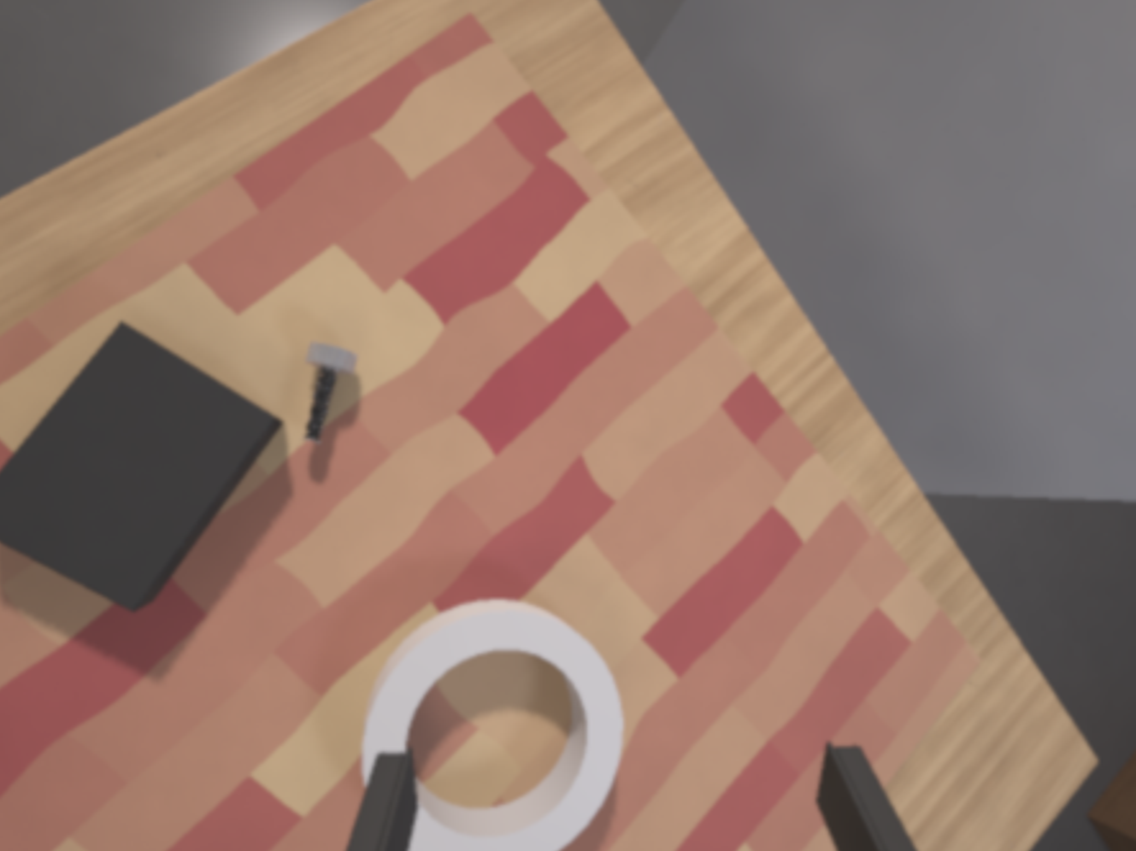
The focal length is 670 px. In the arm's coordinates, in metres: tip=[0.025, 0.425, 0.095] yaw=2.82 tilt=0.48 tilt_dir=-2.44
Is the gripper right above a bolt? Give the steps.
Bolt: pixel (326, 383)
Where the gripper would land: (472, 591)
Gap right in the picture ≈ -0.060 m
Gap up in the picture ≈ 0.090 m
Picture right, in the arm's axes = (cos(yaw), sin(yaw)) = (cos(2.82), sin(2.82)) = (-0.949, 0.316)
Picture up, in the arm's axes = (-sin(yaw), cos(yaw)) = (-0.316, -0.949)
Move = gap right × picture right + gap up × picture up = -0.060 × (-0.949, 0.316) + 0.090 × (-0.316, -0.949) = (0.028, -0.104) m
Target = tip + move = (0.025, 0.425) + (0.028, -0.104) = (0.053, 0.321) m
Length of the move = √(0.028² + (-0.104)²) = 0.108 m
Lined up (within 0.02 m)? 0.108 ≥ 0.02, so no
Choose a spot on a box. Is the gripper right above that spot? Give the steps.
Box: pixel (124, 470)
Where the gripper would land: (472, 591)
Gap right in the picture ≈ -0.128 m
Gap up in the picture ≈ 0.054 m
Picture right, in the arm's axes = (cos(yaw), sin(yaw)) = (cos(2.82), sin(2.82)) = (-0.949, 0.316)
Picture up, in the arm's axes = (-sin(yaw), cos(yaw)) = (-0.316, -0.949)
Move = gap right × picture right + gap up × picture up = -0.128 × (-0.949, 0.316) + 0.054 × (-0.316, -0.949) = (0.104, -0.092) m
Target = tip + move = (0.025, 0.425) + (0.104, -0.092) = (0.129, 0.333) m
Length of the move = √(0.104² + (-0.092)²) = 0.139 m
Lined up (within 0.02 m)? 0.139 ≥ 0.02, so no
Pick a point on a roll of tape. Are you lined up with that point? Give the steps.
Roll of tape: pixel (557, 793)
Where the gripper would land: (472, 591)
Gap right in the picture ≈ 0.035 m
Gap up in the picture ≈ -0.085 m
Picture right, in the arm's axes = (cos(yaw), sin(yaw)) = (cos(2.82), sin(2.82)) = (-0.949, 0.316)
Picture up, in the arm's axes = (-sin(yaw), cos(yaw)) = (-0.316, -0.949)
Move = gap right × picture right + gap up × picture up = 0.035 × (-0.949, 0.316) + (-0.085) × (-0.316, -0.949) = (-0.006, 0.092) m
Target = tip + move = (0.025, 0.425) + (-0.006, 0.092) = (0.019, 0.517) m
Length of the move = √((-0.006)² + 0.092²) = 0.092 m
Lined up (within 0.02 m)? 0.092 ≥ 0.02, so no
